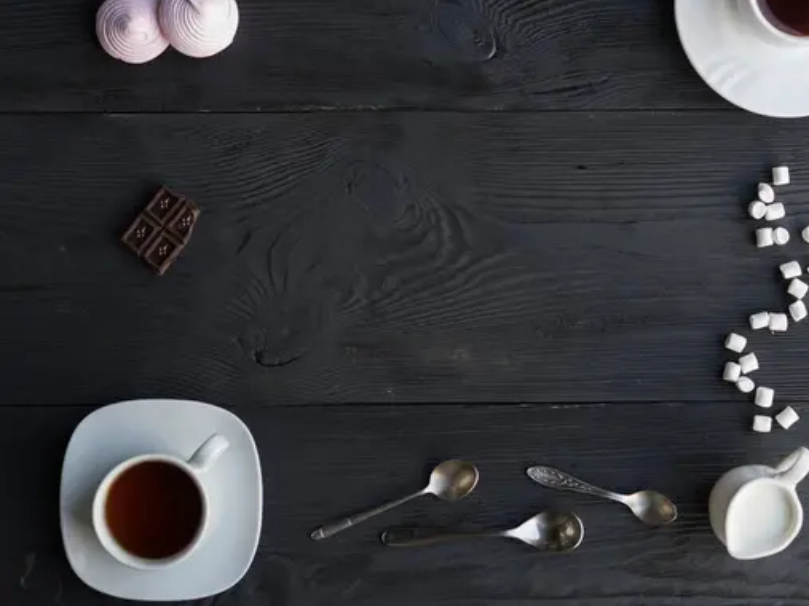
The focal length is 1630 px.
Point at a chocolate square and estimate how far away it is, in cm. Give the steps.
Pixel: (161, 228)
Opposite edges: (144, 260), (182, 196)
Size in pixels = √((182 - 144)² + (260 - 196)²) = 74 px
Actual size ≈ 4.9 cm
Depth = focal length × actual size / size in pixels = 1630 × 4.9 / 74 = 107.9 cm
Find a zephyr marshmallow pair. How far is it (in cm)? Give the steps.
Pixel: (168, 21)
Opposite edges: (96, 31), (238, 11)
Size in pixels = √((238 - 96)² + (31 - 11)²) = 143 px
Actual size ≈ 9.3 cm
Depth = focal length × actual size / size in pixels = 1630 × 9.3 / 143 = 106.0 cm
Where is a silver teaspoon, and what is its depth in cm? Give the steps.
Pixel: (525, 531)
Opposite edges: (382, 538), (584, 531)
Size in pixels = √((584 - 382)² + (538 - 531)²) = 202 px
Actual size ≈ 13.5 cm
Depth = focal length × actual size / size in pixels = 1630 × 13.5 / 202 = 108.9 cm
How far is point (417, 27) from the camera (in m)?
1.103
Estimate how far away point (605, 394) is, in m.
1.101
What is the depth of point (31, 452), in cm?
107.7
